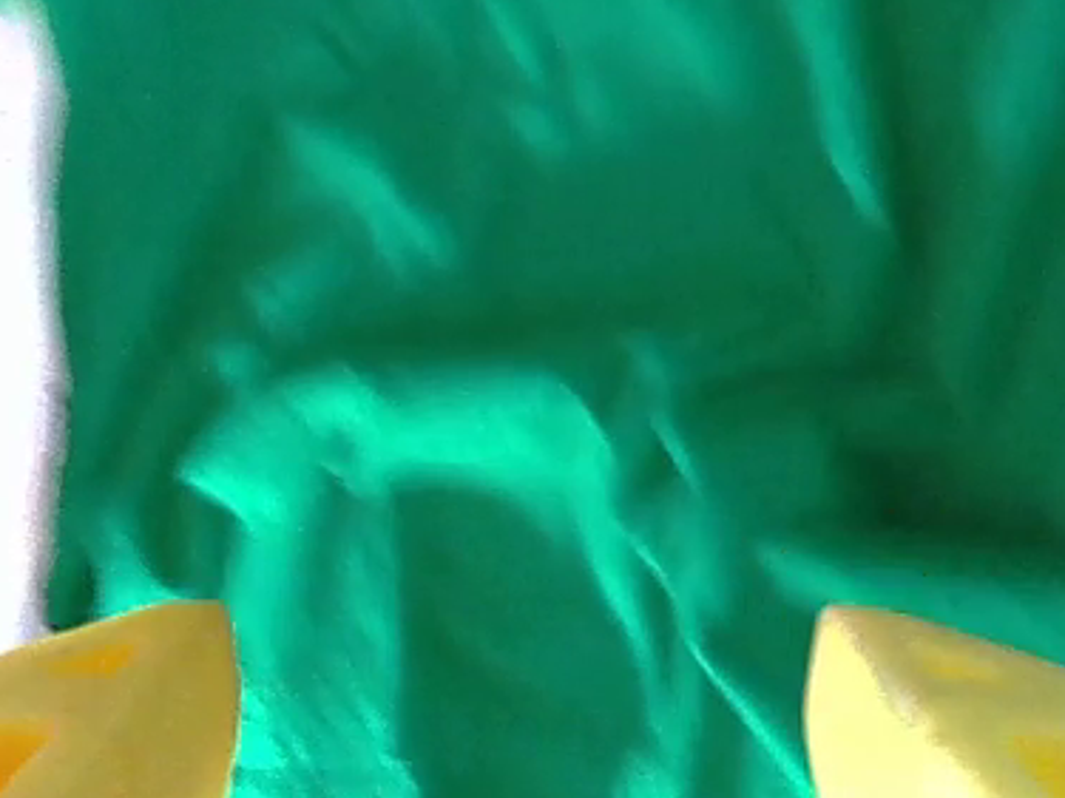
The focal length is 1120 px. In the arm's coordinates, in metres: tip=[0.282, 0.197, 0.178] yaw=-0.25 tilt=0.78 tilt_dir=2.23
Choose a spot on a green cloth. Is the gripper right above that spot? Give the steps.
Green cloth: at (680, 44)
Going straight down, the gripper lands at: (1029, 414)
Gap right in the picture ≈ -0.083 m
Gap up in the picture ≈ 0.083 m
Picture right, in the arm's axes = (cos(yaw), sin(yaw)) = (cos(-0.25), sin(-0.25)) = (0.969, -0.247)
Picture up, in the arm's axes = (-sin(yaw), cos(yaw)) = (0.247, 0.969)
Move = gap right · picture right + gap up · picture up = -0.083 · (0.969, -0.247) + 0.083 · (0.247, 0.969) = (-0.060, 0.101) m
Goal = tip + move = (0.282, 0.197) + (-0.060, 0.101) = (0.222, 0.298) m
Length of the move = √((-0.060)² + 0.101²) = 0.117 m
Lined up (within 0.02 m)? 0.117 ≥ 0.02, so no
